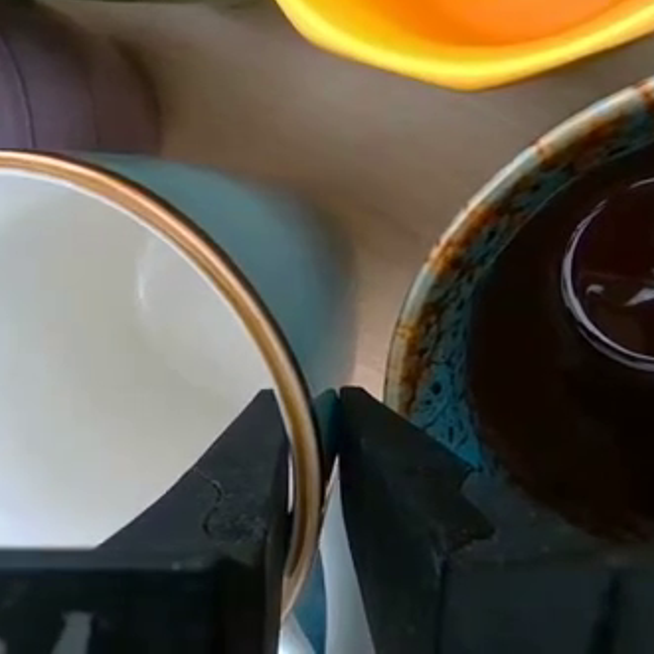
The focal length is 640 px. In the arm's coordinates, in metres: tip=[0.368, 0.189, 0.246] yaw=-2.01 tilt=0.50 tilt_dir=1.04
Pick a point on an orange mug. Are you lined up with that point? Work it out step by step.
Orange mug: pixel (479, 0)
Going straight down, the gripper lands at: (458, 266)
Error right in the picture ≈ -0.002 m
Error up in the picture ≈ 0.077 m
Picture right, in the arm's axes = (cos(yaw), sin(yaw)) = (cos(-2.01), sin(-2.01)) = (-0.425, -0.905)
Picture up, in the arm's axes = (-sin(yaw), cos(yaw)) = (0.905, -0.425)
Move = error right × picture right + error up × picture up = -0.002 × (-0.425, -0.905) + 0.077 × (0.905, -0.425) = (0.071, -0.031) m
Target = tip + move = (0.368, 0.189) + (0.071, -0.031) = (0.439, 0.158) m
Distance to move = √(0.071² + (-0.031)²) = 0.077 m
Lined up (within 0.02 m)? 0.077 ≥ 0.02, so no
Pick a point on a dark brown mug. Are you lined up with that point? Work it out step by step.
Dark brown mug: pixel (637, 281)
Going straight down, the gripper lands at: (458, 266)
Error right in the picture ≈ 0.048 m
Error up in the picture ≈ 0.004 m
Picture right, in the arm's axes = (cos(yaw), sin(yaw)) = (cos(-2.01), sin(-2.01)) = (-0.425, -0.905)
Picture up, in the arm's axes = (-sin(yaw), cos(yaw)) = (0.905, -0.425)
Move = error right × picture right + error up × picture up = 0.048 × (-0.425, -0.905) + 0.004 × (0.905, -0.425) = (-0.017, -0.045) m
Target = tip + move = (0.368, 0.189) + (-0.017, -0.045) = (0.351, 0.144) m
Distance to move = √((-0.017)² + (-0.045)²) = 0.048 m
Lined up (within 0.02 m)? 0.048 ≥ 0.02, so no
